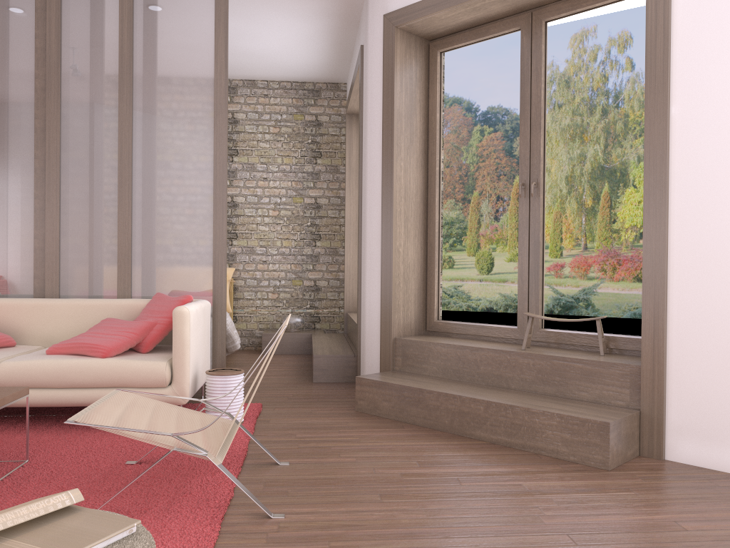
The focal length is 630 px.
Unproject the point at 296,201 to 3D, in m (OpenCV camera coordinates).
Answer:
(-0.82, -0.88, 7.65)

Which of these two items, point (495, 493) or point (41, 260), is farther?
point (41, 260)

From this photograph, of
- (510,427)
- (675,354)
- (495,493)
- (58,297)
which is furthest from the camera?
(58,297)

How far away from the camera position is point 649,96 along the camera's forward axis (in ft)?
11.0

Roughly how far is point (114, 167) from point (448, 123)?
254 cm

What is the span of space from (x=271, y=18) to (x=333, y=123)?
2.08 m

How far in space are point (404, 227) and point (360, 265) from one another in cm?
76

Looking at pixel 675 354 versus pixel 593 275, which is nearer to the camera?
pixel 675 354

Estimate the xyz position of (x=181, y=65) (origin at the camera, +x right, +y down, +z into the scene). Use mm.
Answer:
(-1381, -1569, 4756)

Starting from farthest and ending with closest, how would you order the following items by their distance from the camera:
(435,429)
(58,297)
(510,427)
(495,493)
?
1. (58,297)
2. (435,429)
3. (510,427)
4. (495,493)

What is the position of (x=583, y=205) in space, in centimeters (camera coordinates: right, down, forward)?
(139, -43, 403)

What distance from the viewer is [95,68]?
474 centimetres

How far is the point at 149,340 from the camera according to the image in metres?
4.02

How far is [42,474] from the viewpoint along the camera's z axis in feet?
9.66

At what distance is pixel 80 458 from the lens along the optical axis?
10.5ft

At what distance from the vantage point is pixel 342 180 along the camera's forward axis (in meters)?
7.70

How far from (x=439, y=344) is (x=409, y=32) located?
2335 mm

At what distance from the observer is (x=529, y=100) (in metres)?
4.28

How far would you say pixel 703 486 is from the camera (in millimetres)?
2907

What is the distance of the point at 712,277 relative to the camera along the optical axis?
125 inches

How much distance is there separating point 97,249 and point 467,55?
3115 millimetres

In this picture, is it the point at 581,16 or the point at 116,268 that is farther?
the point at 116,268

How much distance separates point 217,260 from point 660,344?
3.08m
